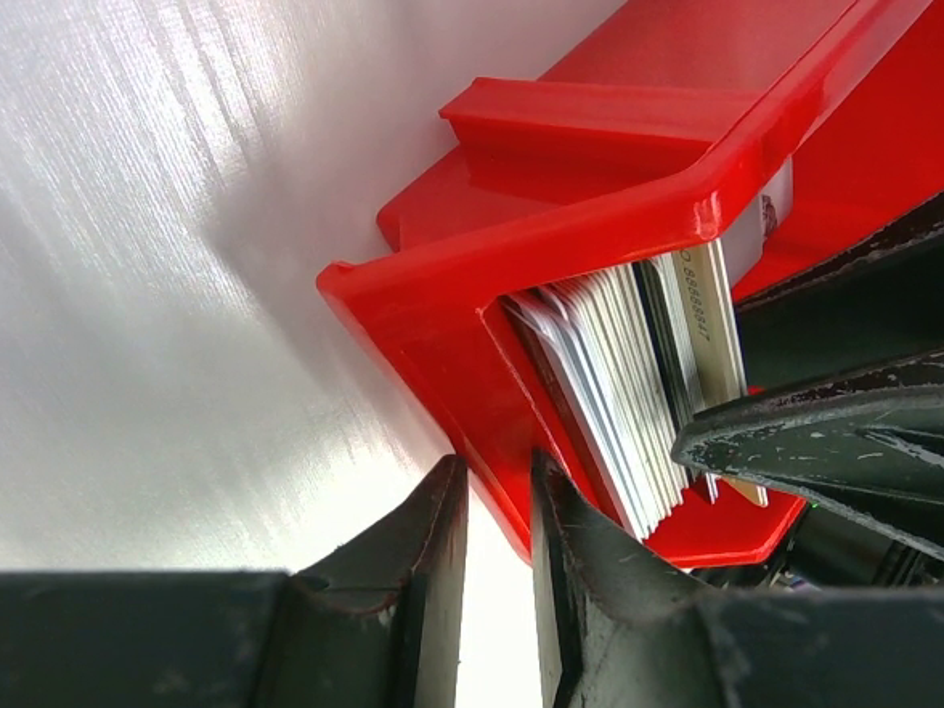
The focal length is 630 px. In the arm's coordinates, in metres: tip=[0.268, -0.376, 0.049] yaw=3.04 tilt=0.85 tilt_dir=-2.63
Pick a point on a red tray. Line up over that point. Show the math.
Red tray: at (625, 156)
Where the gripper would land: (497, 467)
Offset right in the image ≈ 0.008 m
Offset up in the image ≈ 0.070 m
Image right, in the arm's axes = (cos(yaw), sin(yaw)) = (cos(3.04), sin(3.04)) = (-0.995, 0.101)
Image up, in the arm's axes = (-sin(yaw), cos(yaw)) = (-0.101, -0.995)
Move = offset right × image right + offset up × image up = 0.008 × (-0.995, 0.101) + 0.070 × (-0.101, -0.995) = (-0.015, -0.069) m
Target = tip + move = (0.268, -0.376) + (-0.015, -0.069) = (0.253, -0.445) m
Distance to move = √((-0.015)² + (-0.069)²) = 0.071 m
Lined up already (within 0.02 m)? 0.071 ≥ 0.02, so no
